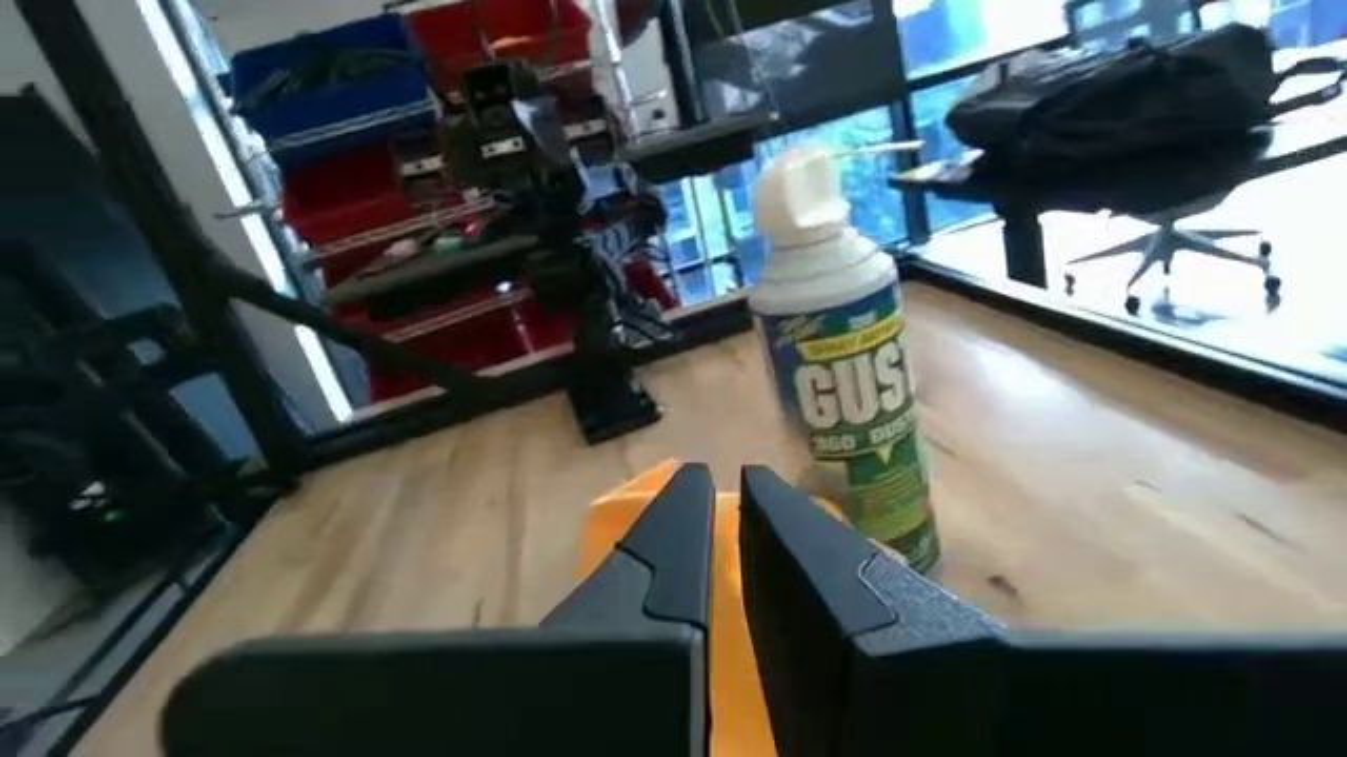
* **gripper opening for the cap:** 3.9 centimetres.
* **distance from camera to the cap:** 28.2 centimetres.
